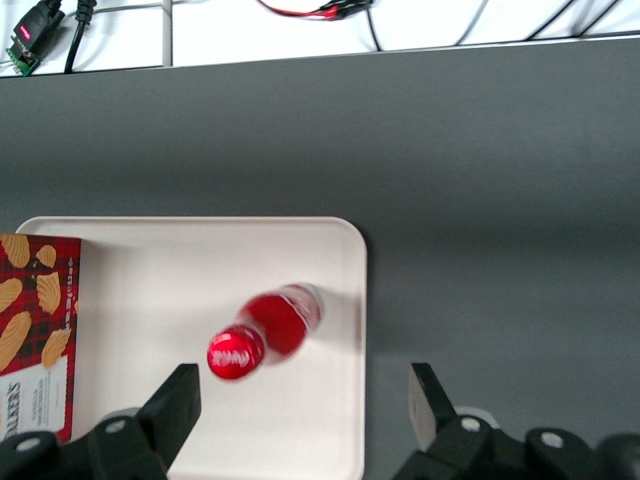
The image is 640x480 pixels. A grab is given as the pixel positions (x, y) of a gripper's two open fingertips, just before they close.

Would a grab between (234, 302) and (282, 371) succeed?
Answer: Yes

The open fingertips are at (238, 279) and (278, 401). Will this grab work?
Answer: Yes

